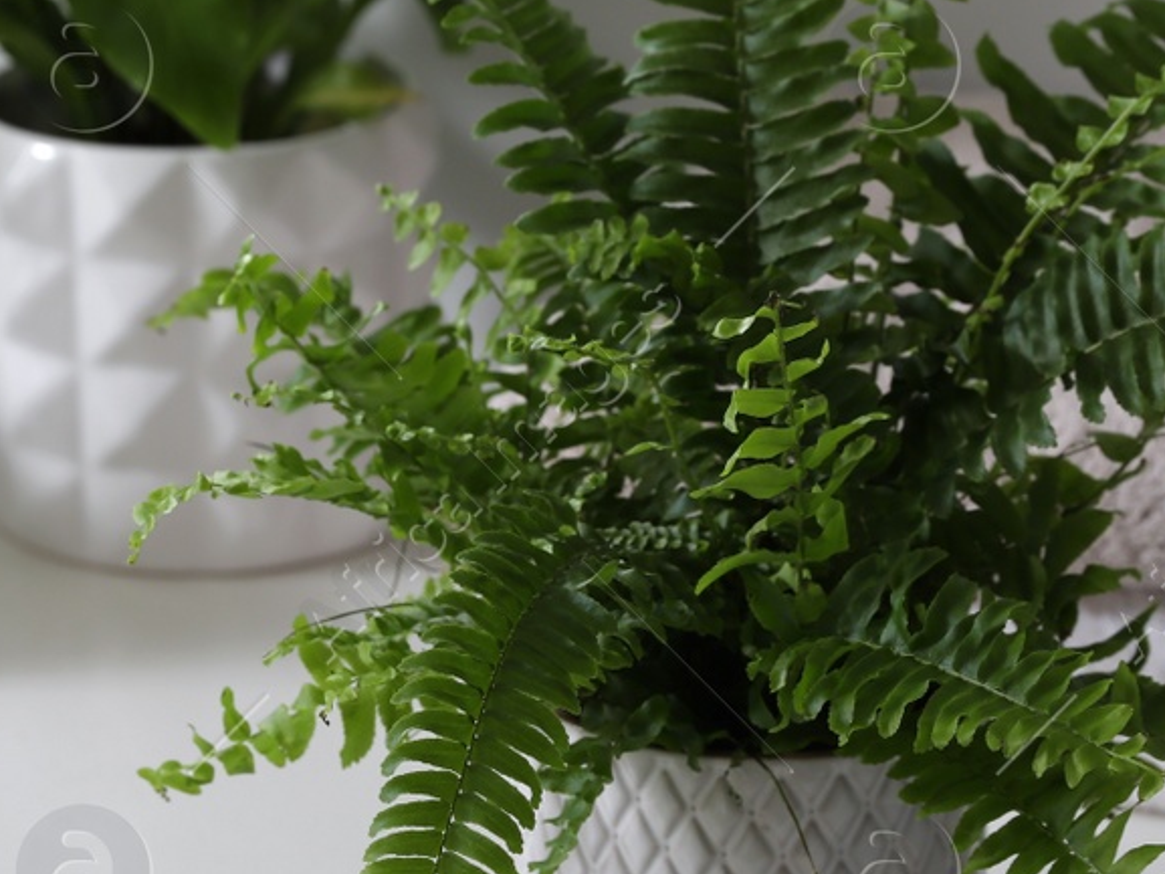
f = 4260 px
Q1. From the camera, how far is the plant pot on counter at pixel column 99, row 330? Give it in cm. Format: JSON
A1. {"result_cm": 124.8}

